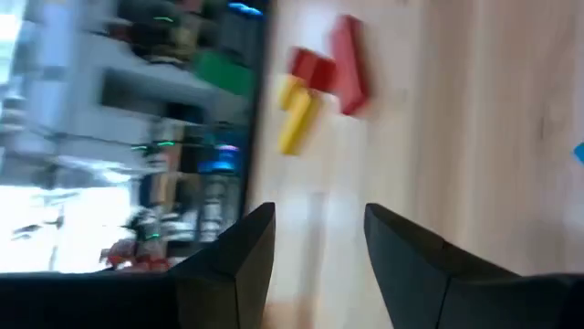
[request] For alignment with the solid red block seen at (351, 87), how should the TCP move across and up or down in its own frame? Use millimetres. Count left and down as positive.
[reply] -37, -34
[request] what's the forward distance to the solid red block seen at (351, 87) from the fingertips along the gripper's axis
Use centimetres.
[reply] 15.9
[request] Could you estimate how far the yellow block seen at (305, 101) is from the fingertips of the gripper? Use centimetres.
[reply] 23.1
